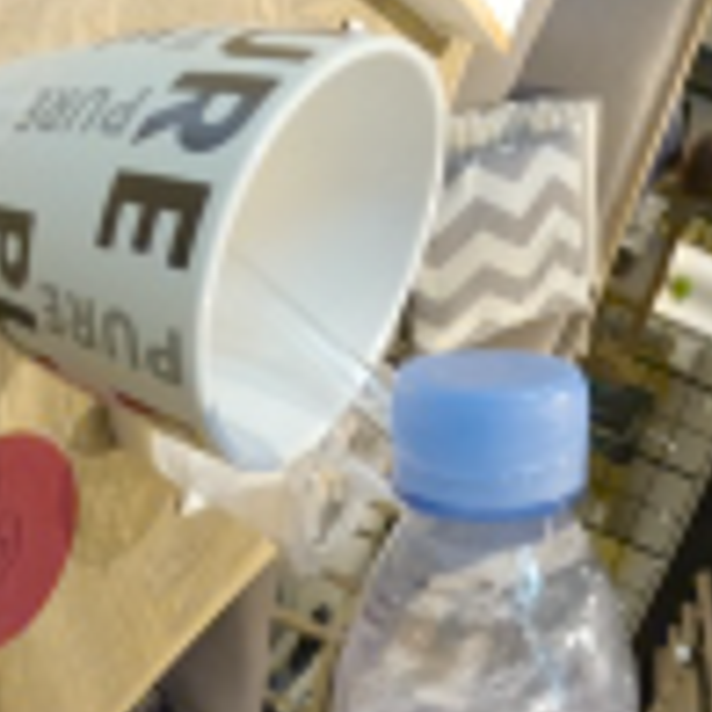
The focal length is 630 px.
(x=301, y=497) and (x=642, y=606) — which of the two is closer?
(x=301, y=497)

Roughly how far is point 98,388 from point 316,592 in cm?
317.6

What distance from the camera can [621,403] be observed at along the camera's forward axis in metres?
5.99

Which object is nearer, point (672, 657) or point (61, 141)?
point (61, 141)

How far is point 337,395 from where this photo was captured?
0.504 feet

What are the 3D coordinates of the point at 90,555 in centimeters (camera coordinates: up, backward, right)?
(-8.5, -27.4, -13.1)

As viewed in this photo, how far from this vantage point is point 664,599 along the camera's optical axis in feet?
17.93

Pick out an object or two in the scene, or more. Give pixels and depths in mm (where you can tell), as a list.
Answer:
- blue cap (475,432)
- clear plastic water bottle (483,701)
- white paper cup (163,214): 88 mm

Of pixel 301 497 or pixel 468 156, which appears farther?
pixel 468 156

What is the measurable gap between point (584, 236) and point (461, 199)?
323mm

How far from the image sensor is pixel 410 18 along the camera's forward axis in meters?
0.37

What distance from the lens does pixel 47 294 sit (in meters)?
0.10

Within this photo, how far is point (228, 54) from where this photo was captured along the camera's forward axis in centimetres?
9.7

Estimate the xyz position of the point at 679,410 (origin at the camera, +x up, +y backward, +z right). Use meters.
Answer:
(-0.439, -5.814, 3.222)

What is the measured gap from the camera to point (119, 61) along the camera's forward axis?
108 mm

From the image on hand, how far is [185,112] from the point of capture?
0.09 m

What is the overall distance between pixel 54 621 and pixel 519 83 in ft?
4.31

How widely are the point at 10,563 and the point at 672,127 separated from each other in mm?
1667
